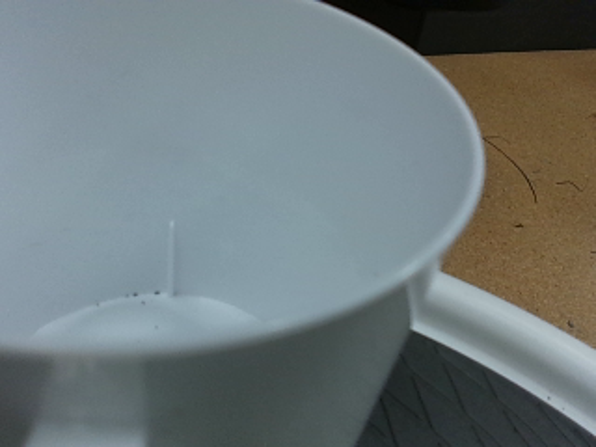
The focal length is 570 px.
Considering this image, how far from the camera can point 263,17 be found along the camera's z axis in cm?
9.0

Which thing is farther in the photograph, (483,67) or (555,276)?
(483,67)

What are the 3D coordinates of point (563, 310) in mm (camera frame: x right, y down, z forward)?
(194, 66, 435)

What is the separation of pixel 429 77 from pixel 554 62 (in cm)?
93.3

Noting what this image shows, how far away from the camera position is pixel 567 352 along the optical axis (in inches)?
5.36

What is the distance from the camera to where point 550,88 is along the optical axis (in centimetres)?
80.8

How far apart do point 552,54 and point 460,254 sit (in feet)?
1.994

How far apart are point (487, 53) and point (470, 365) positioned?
0.837 m

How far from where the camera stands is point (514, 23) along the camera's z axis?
34.79 inches

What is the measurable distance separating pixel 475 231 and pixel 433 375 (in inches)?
14.86

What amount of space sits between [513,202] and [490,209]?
0.106 feet

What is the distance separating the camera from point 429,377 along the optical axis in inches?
5.51

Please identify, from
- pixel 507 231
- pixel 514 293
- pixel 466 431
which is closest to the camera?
pixel 466 431

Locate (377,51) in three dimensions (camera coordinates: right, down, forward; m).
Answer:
(0.010, -0.024, 0.081)

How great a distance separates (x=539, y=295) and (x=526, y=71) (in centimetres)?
51.1

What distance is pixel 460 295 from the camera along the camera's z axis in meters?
0.144

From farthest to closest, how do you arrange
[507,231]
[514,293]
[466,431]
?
[507,231] > [514,293] > [466,431]

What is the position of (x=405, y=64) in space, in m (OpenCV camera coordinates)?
(0.013, -0.022, 0.078)

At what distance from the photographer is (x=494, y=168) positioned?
595 mm

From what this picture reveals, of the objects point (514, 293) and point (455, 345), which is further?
point (514, 293)

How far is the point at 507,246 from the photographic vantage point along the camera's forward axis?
48.9 cm

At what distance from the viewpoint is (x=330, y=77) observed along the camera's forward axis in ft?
0.293

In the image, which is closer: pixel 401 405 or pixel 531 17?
pixel 401 405
